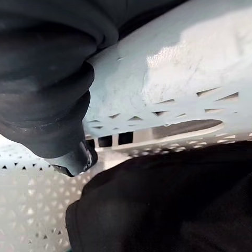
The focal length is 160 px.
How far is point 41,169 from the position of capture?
0.602 ft

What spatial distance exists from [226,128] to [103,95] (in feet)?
0.28

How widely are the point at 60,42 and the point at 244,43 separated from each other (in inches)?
2.04

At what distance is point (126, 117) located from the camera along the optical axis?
0.290ft

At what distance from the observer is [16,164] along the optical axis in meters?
0.17

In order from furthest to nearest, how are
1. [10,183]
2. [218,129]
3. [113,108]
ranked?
[10,183]
[218,129]
[113,108]

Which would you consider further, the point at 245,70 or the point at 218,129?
the point at 218,129

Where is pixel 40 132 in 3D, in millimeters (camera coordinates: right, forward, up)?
(-38, 69, -3)

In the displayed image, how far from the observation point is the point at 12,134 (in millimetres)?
66

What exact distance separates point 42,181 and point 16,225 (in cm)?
5.0

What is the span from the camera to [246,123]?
9.8 cm

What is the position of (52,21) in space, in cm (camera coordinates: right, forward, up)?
(-1.5, 3.4, 2.2)

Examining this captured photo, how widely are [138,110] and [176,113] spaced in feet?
0.07

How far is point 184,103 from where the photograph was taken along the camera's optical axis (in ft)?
0.24

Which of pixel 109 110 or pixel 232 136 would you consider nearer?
pixel 109 110

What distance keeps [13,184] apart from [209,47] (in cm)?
21.0

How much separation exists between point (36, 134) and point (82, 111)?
22 millimetres

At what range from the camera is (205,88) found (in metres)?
0.06

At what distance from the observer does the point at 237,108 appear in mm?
81

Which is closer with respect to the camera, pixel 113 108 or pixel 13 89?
pixel 13 89

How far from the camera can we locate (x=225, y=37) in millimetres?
49

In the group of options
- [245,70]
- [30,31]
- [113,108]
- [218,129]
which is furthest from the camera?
[218,129]

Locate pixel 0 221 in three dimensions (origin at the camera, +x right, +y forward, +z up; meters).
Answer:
(-0.130, 0.159, -0.099)
